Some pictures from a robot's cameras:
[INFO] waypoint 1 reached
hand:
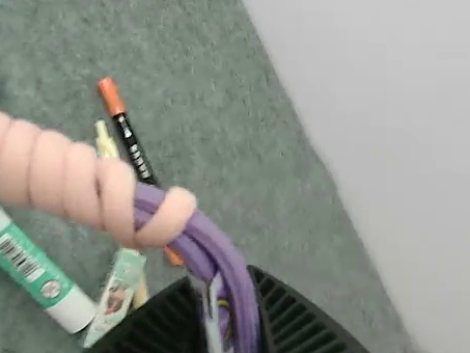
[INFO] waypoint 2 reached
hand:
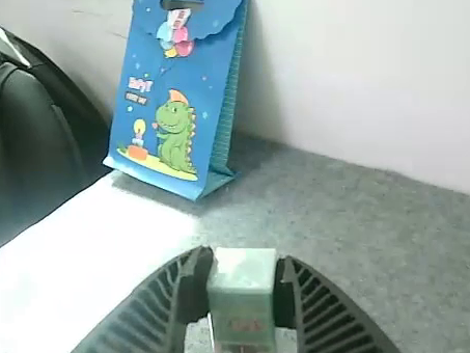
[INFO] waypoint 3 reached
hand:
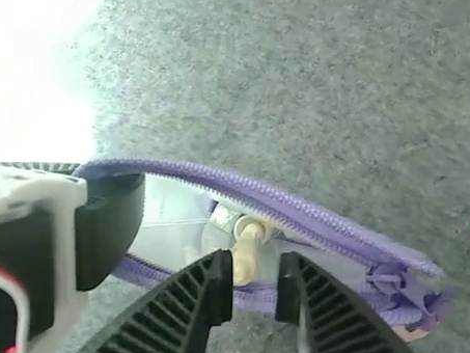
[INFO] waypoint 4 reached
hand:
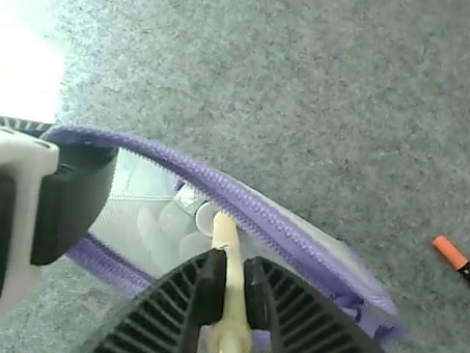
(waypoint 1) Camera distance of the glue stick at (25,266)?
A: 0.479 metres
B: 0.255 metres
B
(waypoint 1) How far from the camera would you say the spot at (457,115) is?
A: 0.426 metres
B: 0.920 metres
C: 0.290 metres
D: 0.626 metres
A
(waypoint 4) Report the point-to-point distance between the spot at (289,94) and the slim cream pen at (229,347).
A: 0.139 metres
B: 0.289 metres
B
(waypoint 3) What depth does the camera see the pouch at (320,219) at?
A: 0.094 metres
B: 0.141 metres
B
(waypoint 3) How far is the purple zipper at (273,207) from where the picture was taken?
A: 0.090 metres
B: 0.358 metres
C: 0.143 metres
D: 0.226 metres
C
